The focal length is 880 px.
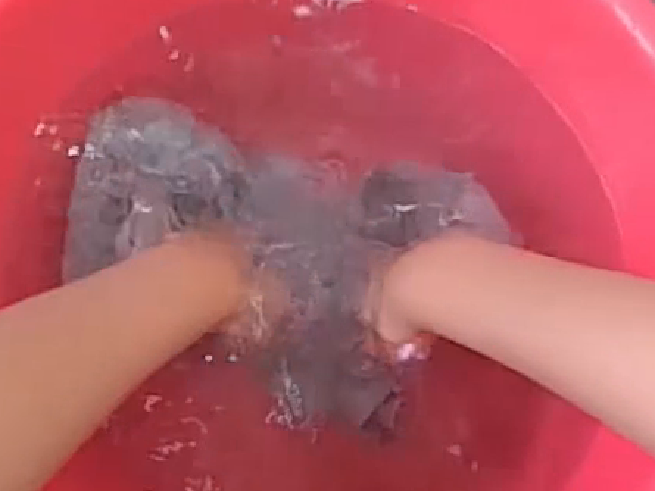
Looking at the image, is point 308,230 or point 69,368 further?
point 308,230

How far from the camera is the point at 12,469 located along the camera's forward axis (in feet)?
0.94

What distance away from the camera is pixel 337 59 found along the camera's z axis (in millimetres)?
495

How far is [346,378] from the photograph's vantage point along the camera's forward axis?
1.409 feet

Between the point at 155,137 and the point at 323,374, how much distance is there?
0.15 metres

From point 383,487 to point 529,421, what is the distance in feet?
0.25

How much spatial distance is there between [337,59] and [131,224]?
0.490 feet

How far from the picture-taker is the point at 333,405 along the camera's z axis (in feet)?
1.40

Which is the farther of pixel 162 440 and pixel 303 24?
pixel 303 24

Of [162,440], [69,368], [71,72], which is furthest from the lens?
[71,72]

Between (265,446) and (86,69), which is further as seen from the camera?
(86,69)

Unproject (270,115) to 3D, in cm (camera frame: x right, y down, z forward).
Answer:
(-3.4, -7.7, 51.7)

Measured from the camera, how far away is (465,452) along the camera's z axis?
41.8 cm

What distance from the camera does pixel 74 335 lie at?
1.139ft

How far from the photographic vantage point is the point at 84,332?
13.81 inches

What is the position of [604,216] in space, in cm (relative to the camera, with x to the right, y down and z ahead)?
(14.1, -1.5, 45.5)

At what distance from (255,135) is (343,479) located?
8.31 inches

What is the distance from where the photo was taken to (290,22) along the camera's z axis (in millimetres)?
481

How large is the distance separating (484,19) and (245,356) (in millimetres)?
211

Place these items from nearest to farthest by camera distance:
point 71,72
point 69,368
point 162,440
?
point 69,368
point 162,440
point 71,72

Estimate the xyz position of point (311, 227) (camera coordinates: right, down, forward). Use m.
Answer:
(-0.008, -0.009, 0.425)

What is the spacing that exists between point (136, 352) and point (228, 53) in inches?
7.92

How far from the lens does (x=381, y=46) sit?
0.49 metres
